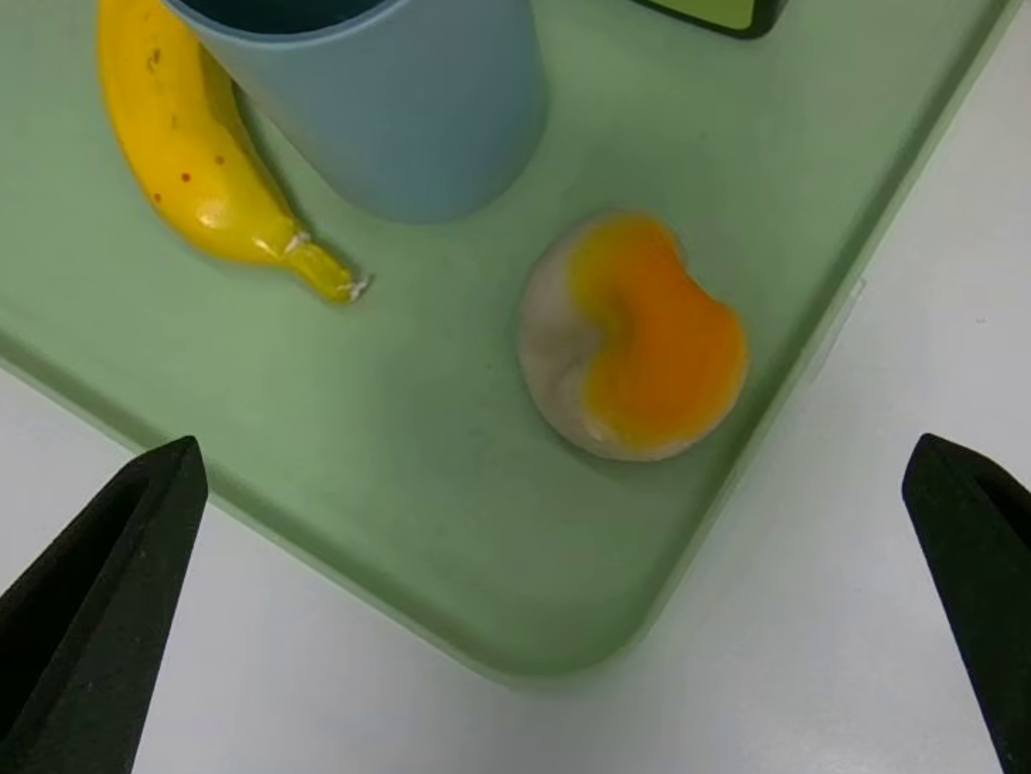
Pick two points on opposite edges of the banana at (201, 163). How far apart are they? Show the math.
True size ~ 3.3 cm
Opposite edges: (149, 199), (247, 132)
Apparent size = sqrt((247 - 149)**2 + (199 - 132)**2) = 119 px
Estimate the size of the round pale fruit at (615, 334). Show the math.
True size ~ 5.7 cm
Opposite edges: (549, 250), (698, 439)
Apparent size = sqrt((698 - 549)**2 + (439 - 250)**2) = 241 px
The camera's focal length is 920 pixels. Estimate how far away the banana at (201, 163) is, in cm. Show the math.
Distance = focal length * true size / apparent size = 920 * 3.3 / 119 = 25.5 cm
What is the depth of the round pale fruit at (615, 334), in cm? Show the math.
Distance = focal length * true size / apparent size = 920 * 5.7 / 241 = 21.8 cm
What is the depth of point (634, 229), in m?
0.21
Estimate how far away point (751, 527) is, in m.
0.24
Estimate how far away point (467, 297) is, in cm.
26.1
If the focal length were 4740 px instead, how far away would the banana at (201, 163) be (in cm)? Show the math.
Distance = focal length * true size / apparent size = 4740 * 3.3 / 119 = 131.4 cm
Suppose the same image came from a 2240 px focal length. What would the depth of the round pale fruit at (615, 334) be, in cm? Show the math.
Distance = focal length * true size / apparent size = 2240 * 5.7 / 241 = 53.0 cm
